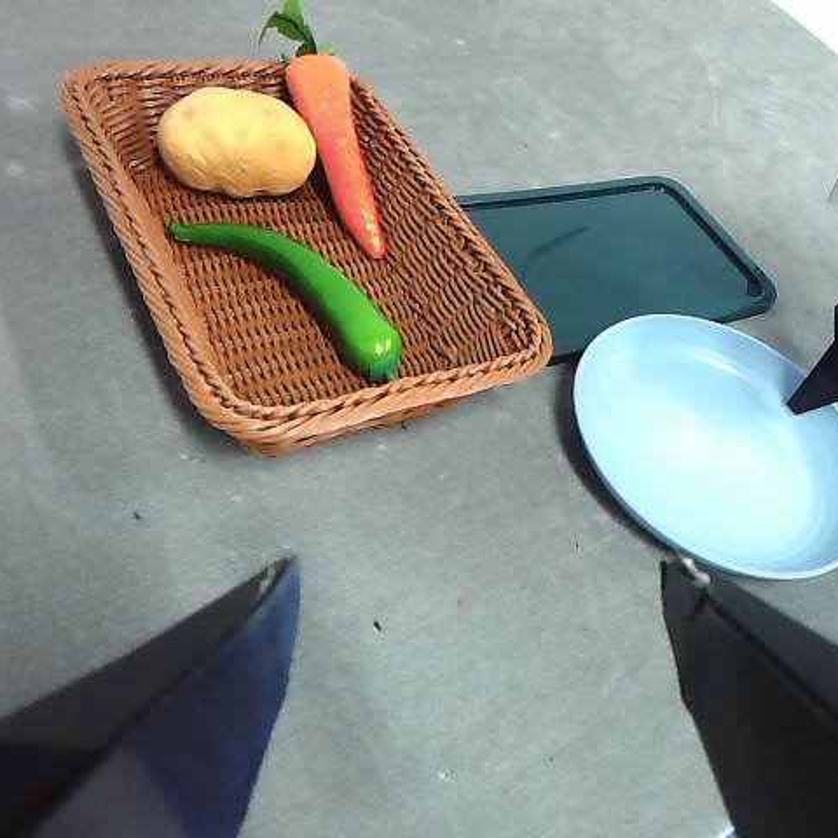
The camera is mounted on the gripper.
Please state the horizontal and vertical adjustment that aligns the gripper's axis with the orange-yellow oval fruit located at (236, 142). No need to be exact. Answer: Left 15 cm, up 6 cm.
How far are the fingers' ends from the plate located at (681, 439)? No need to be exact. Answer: Approximately 40 cm.
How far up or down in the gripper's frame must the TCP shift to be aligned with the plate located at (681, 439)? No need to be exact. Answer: Down 12 cm.
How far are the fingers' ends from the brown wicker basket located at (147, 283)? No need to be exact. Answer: Approximately 32 cm.
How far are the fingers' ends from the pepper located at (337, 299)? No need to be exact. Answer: Approximately 34 cm.
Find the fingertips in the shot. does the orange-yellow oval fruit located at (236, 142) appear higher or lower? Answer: Higher.
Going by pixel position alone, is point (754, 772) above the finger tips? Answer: No.
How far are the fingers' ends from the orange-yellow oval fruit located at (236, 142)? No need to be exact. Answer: Approximately 42 cm.
